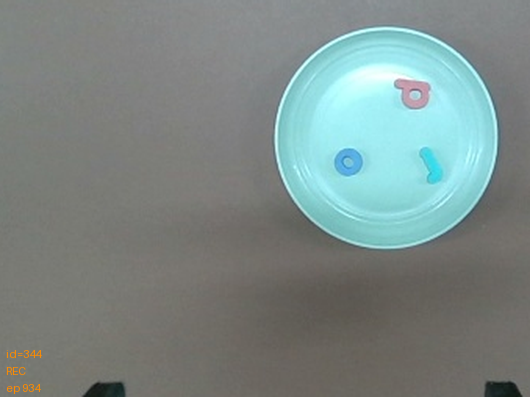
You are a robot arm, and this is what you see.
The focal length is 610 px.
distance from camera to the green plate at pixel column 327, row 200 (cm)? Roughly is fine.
About 56 cm.
